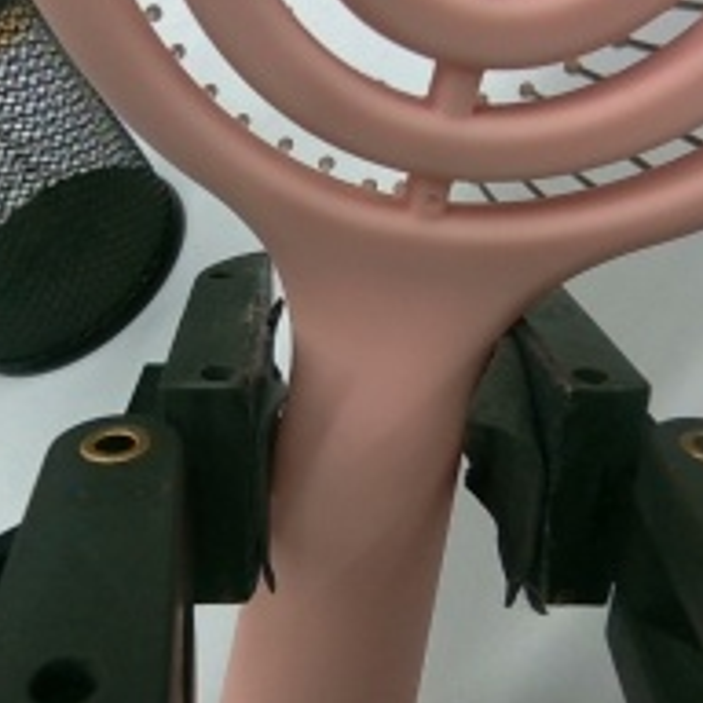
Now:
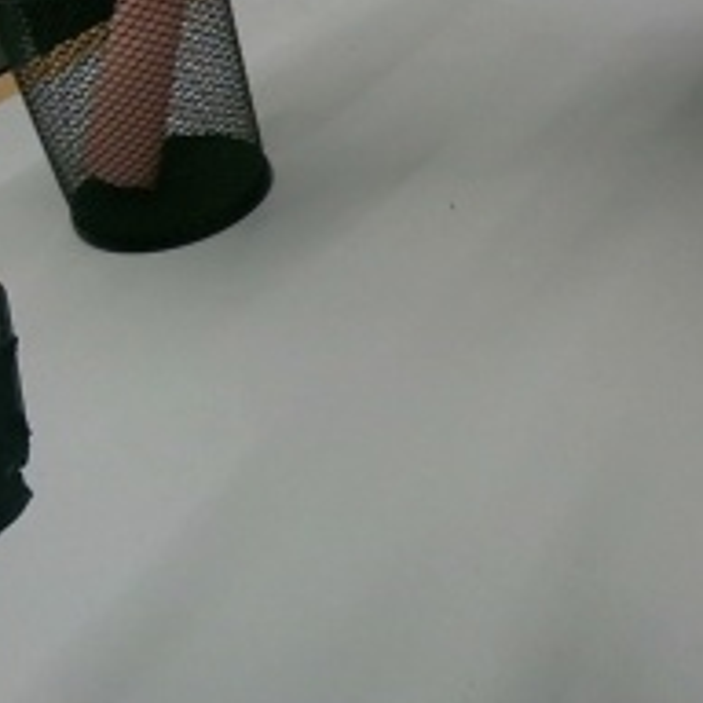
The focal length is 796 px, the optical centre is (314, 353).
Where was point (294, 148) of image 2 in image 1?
hidden
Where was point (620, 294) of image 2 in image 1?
hidden
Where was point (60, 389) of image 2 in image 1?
out of view
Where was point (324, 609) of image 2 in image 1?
out of view
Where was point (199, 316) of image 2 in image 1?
hidden
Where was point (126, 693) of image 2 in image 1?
out of view
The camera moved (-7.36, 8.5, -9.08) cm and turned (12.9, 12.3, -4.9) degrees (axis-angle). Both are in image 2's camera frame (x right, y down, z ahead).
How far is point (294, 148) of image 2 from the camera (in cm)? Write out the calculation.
In image 1: hidden, so can't triangulate
Depth by eye ≈ 34.3 cm
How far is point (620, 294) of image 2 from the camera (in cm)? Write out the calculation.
In image 1: hidden, so can't triangulate
Depth by eye ≈ 23.4 cm
